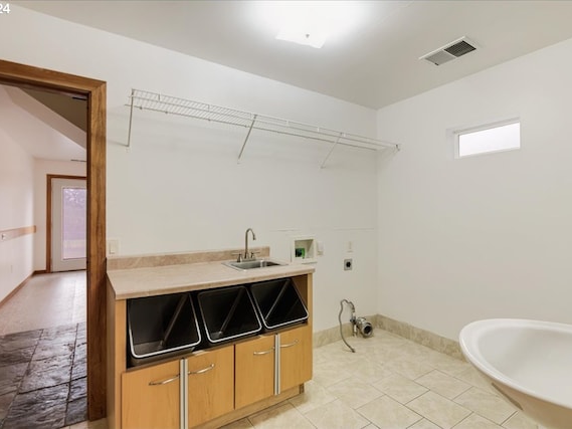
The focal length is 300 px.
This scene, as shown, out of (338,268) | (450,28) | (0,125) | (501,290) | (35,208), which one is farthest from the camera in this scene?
(35,208)

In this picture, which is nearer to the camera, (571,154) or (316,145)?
(571,154)

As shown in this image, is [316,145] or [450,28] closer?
[450,28]

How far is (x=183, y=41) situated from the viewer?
208 cm

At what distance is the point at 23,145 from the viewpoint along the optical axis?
5.15 metres

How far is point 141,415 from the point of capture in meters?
1.46

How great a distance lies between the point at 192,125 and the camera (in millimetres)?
2274

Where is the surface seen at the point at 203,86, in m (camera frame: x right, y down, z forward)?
(-0.65, -1.01, 2.33)

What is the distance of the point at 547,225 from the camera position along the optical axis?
7.14ft

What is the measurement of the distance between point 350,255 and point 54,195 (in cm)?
685

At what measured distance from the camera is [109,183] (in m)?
1.96

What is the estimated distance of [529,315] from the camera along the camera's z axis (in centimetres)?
226

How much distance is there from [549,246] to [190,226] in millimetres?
2662

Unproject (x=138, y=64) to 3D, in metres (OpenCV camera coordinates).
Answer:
(-1.03, -1.05, 2.07)

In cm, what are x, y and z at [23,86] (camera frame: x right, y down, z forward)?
(-160, -78, 180)

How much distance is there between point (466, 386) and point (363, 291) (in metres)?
1.26

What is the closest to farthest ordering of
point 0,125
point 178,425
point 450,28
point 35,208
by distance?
point 178,425 < point 450,28 < point 0,125 < point 35,208

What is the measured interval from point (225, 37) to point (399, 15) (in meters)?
1.12

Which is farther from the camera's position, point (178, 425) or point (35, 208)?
point (35, 208)

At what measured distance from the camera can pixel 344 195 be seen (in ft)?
10.3

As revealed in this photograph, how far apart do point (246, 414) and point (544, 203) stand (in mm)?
2562

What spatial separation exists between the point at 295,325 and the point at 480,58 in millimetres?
2465

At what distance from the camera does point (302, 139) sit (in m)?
2.85
